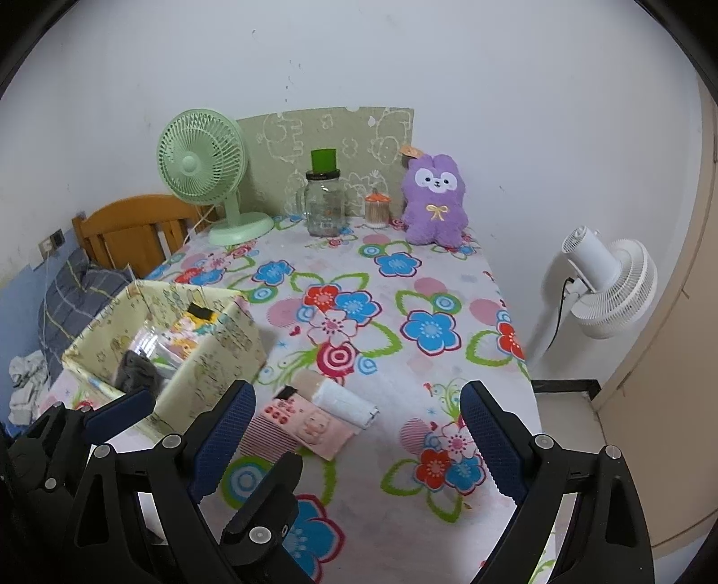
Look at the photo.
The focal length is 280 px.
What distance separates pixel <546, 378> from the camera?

I'd say 97.1 centimeters.

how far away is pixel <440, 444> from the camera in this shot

The depth is 22.9 centimeters.

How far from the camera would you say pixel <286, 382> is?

Estimated at 29.0 centimeters.

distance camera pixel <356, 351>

I'd estimate 32.2 centimeters.

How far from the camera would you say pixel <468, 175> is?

About 57.3 centimeters from the camera.

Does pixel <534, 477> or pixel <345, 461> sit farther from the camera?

It would be pixel <345, 461>.

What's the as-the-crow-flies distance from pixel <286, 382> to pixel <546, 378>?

115.2 centimeters or so.

